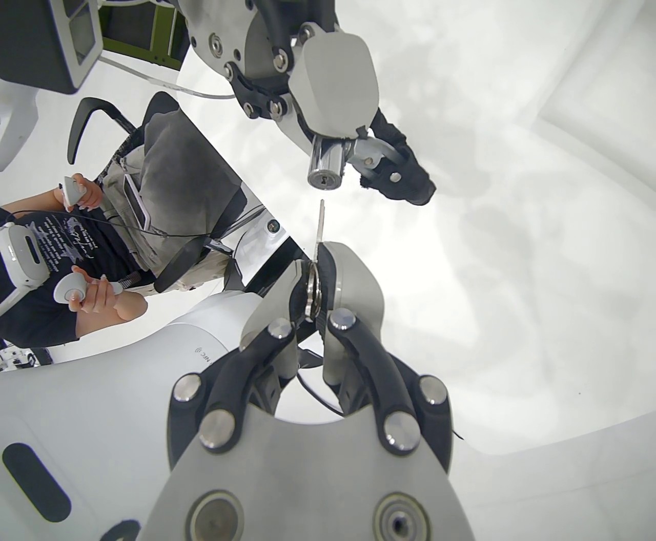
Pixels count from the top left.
- Point <129, 203> and point <373, 339>: which is further from the camera?
= point <129, 203>
- Which is farther away in this picture, point <469, 6> or point <352, 327>?
= point <469, 6>
- Judging by depth only, is point <453, 116> nearer to the viewer than point <268, 76>? Write 1 for yes and 0 for no.
= 0
- Please report the distance between the lens and point <479, 76>. In m, please. Leave out the unit.
= 0.287
- how far between point <373, 339> and point <479, 76>
In m, please. Leave out the unit.
= 0.379
